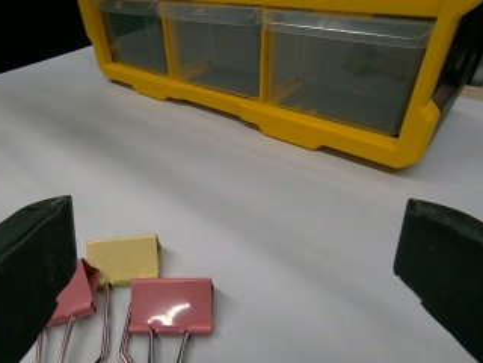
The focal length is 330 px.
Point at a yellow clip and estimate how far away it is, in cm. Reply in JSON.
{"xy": [126, 257], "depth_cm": 18.9}
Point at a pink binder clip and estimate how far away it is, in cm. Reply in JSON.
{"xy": [172, 301], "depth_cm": 16.5}
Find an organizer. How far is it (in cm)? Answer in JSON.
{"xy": [338, 71], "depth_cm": 24.6}
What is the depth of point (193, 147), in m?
0.300
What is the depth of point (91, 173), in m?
0.283
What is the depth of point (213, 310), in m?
0.171
